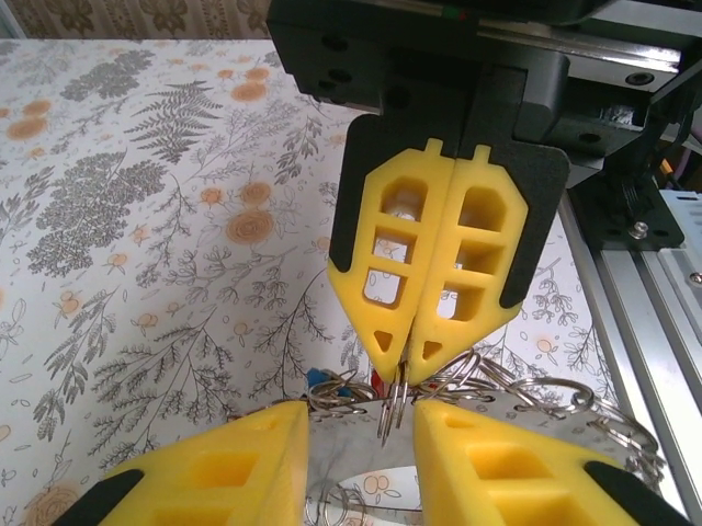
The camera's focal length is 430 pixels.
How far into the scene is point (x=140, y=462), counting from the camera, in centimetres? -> 6.7 cm
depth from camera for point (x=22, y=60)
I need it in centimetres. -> 55.6 cm
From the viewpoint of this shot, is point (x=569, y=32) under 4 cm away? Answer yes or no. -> No
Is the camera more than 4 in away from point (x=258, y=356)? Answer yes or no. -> Yes
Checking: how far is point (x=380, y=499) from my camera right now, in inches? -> 8.9 in
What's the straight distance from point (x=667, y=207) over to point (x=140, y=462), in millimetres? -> 406 mm
